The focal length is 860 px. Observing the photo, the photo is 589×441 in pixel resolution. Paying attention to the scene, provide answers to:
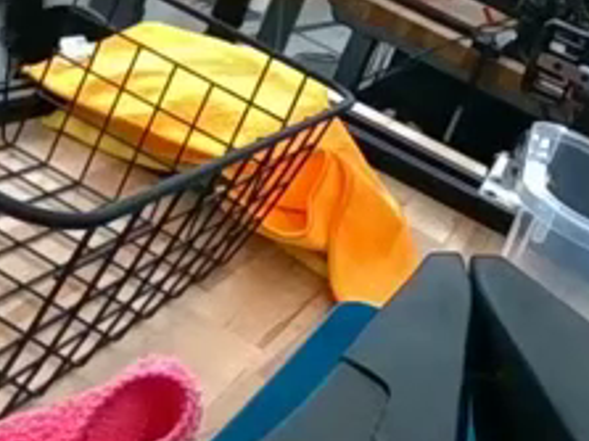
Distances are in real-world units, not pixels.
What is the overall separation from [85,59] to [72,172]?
0.357 feet

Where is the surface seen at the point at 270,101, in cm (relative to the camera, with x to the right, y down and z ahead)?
(-1.6, -8.6, 61.5)

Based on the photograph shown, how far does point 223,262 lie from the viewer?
51.0cm

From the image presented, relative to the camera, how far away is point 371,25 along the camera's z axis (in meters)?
1.851

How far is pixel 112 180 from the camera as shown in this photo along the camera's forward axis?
0.567 m

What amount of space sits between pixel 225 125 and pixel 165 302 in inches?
6.62

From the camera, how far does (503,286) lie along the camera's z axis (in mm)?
92

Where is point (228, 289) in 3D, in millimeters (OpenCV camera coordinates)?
(-36, 38, 494)

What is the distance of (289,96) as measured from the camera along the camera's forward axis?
626 mm

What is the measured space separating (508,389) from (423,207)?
2.197 feet

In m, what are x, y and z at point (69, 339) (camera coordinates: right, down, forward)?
(-0.099, 0.052, 0.402)

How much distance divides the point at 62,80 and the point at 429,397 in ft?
1.880

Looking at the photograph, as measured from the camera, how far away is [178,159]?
1.916 feet

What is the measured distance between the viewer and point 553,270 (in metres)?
0.341

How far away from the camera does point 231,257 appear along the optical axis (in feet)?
1.730

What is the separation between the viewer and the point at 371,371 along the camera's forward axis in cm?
7.4
